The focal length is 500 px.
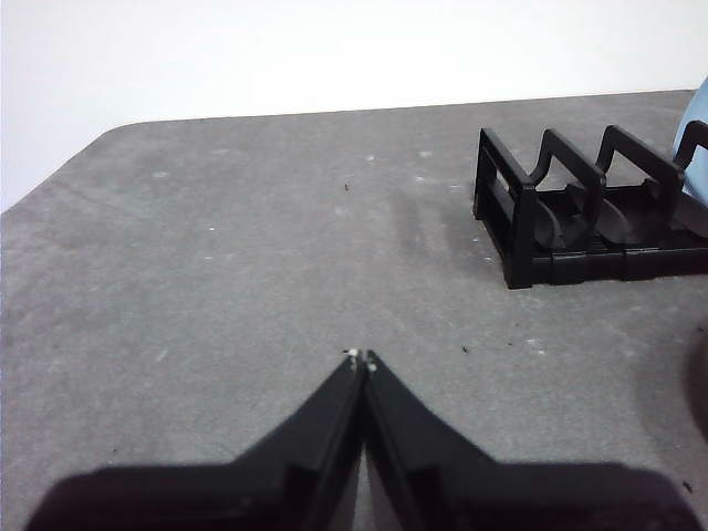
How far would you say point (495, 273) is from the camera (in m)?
0.37

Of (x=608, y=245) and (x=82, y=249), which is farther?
(x=82, y=249)

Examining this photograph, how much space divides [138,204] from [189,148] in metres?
0.16

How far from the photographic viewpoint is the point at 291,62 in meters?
0.72

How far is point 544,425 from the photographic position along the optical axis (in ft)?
0.84

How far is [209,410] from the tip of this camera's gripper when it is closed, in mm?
171

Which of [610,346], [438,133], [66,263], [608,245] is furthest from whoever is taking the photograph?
[438,133]

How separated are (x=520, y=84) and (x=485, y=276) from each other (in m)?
0.50

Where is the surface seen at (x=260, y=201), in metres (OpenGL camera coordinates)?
(-0.101, 0.064, -0.496)

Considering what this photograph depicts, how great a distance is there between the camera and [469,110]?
2.380 ft

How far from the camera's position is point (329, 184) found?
0.52m

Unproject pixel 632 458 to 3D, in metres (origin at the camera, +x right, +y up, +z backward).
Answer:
(0.127, -0.091, -0.238)

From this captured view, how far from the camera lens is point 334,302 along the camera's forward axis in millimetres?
350

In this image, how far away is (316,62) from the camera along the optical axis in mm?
723

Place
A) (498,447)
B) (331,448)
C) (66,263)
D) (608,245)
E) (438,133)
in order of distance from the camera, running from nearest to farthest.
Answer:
(331,448) → (498,447) → (608,245) → (66,263) → (438,133)

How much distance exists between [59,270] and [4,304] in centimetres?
4.7

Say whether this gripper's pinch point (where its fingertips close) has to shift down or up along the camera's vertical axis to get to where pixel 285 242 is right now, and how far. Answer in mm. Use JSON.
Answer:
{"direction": "up", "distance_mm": 47}

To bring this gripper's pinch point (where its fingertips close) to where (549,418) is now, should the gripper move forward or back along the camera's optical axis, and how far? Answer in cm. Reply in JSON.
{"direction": "forward", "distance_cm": 12.7}

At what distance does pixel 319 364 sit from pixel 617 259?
0.22 meters

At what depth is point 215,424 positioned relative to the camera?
0.870ft

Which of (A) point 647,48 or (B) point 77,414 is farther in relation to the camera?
(A) point 647,48

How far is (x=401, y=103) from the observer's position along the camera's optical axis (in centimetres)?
75.9

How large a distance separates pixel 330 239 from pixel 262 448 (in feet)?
1.13

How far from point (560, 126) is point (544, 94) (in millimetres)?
145

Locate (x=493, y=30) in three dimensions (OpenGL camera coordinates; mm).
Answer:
(185, 333, -711)

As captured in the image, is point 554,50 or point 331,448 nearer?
point 331,448

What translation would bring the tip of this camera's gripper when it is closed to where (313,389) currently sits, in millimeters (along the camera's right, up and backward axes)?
(-27, -43, -149)
